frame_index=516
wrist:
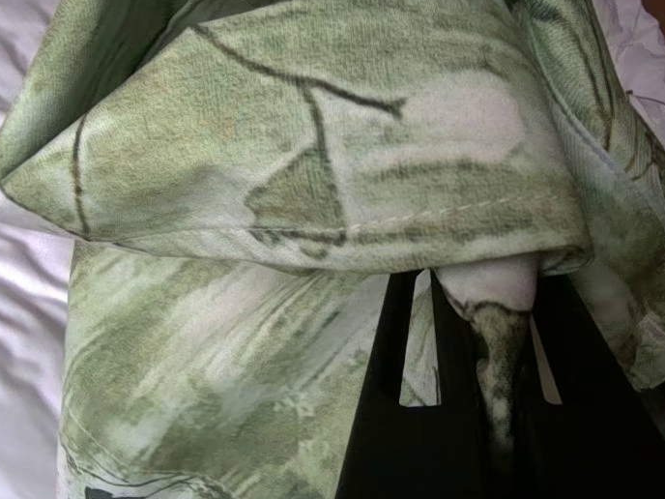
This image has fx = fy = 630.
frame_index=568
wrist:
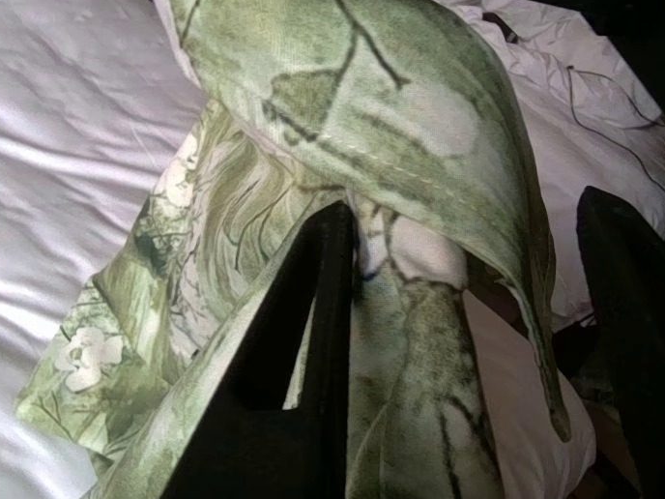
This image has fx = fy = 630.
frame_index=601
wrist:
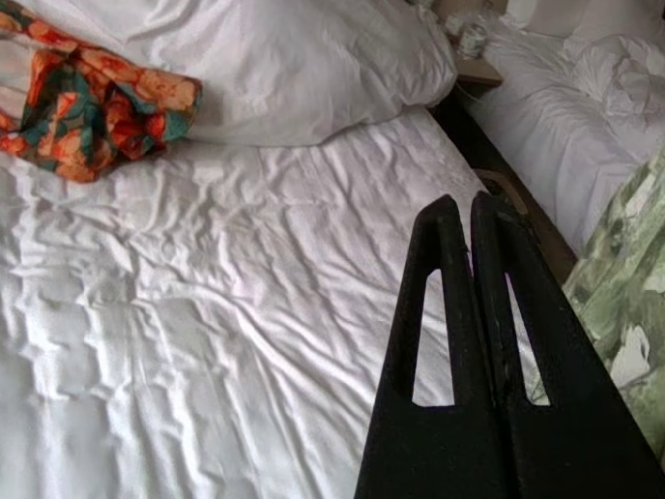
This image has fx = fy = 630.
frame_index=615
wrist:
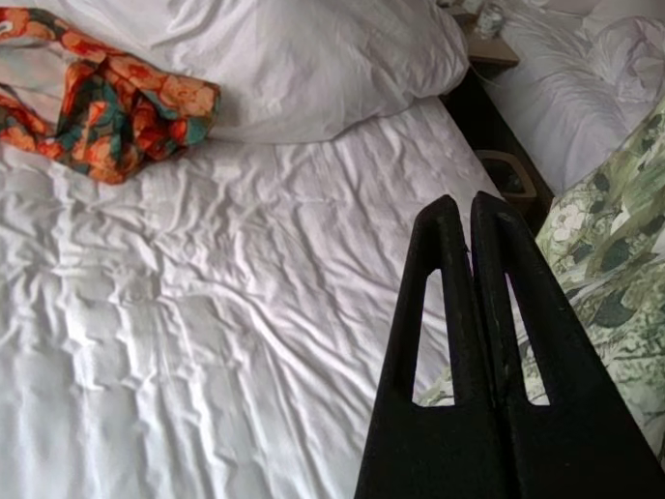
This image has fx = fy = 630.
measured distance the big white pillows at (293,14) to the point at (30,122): 18.3 in
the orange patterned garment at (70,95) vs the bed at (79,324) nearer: the bed
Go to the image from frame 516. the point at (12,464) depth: 16.6 in
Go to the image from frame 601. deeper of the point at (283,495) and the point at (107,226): the point at (107,226)
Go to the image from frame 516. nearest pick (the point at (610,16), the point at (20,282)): the point at (20,282)
